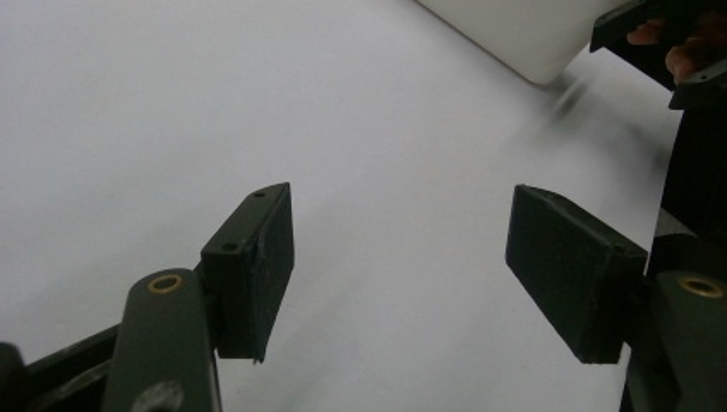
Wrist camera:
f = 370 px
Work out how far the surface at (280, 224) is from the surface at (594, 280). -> ~2.8 inches
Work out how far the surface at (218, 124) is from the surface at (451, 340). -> ~6.8 inches
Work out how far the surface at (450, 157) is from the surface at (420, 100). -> ~2.2 inches
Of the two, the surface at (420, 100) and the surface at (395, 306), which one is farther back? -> the surface at (420, 100)
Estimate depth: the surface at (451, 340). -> ~7.2 inches
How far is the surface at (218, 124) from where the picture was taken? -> ~8.4 inches
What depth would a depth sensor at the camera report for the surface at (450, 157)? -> ~10.3 inches
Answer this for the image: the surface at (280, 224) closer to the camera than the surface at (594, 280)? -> no
